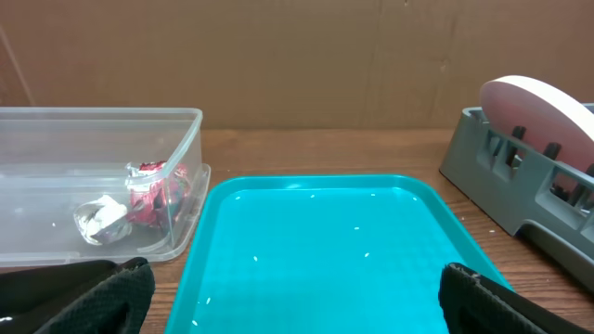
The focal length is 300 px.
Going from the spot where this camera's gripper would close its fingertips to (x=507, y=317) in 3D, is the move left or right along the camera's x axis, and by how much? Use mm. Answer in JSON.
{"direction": "right", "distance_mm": 48}

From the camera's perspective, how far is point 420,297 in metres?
0.28

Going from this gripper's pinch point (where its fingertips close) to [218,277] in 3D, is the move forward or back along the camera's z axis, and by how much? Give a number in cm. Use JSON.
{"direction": "forward", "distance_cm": 19.5}

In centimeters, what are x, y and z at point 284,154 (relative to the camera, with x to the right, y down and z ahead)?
(-2.3, -2.3, 51.7)

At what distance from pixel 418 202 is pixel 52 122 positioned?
1.624ft

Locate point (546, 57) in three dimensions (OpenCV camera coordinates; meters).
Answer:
(0.486, -0.217, 0.584)

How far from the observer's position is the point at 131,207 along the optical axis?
0.27 meters

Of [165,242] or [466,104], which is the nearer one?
[165,242]

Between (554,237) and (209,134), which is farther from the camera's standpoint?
(209,134)

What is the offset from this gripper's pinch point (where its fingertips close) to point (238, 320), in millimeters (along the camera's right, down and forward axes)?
(-49, 95, 158)

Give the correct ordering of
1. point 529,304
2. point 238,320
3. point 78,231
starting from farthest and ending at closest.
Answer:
point 78,231, point 238,320, point 529,304

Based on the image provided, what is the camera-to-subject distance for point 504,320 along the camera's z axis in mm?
67

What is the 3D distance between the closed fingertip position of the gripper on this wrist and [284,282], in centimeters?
20.7

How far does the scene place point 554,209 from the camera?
31.4cm

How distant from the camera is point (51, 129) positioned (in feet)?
1.30

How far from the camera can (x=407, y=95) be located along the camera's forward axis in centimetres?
59.7

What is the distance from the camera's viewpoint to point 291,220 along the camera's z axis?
36.5 cm

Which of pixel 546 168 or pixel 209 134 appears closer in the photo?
pixel 546 168

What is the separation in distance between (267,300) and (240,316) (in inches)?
1.07

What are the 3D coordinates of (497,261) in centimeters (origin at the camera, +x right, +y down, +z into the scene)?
(21.6, 10.1, 32.2)

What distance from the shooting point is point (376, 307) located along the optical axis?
10.54 inches

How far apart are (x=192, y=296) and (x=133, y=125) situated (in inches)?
9.81

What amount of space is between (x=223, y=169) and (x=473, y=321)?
0.42m

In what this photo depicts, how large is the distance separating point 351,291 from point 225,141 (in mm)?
367

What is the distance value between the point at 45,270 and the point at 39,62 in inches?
17.53

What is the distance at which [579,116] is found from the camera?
279mm

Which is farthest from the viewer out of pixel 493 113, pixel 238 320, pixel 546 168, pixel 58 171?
pixel 58 171
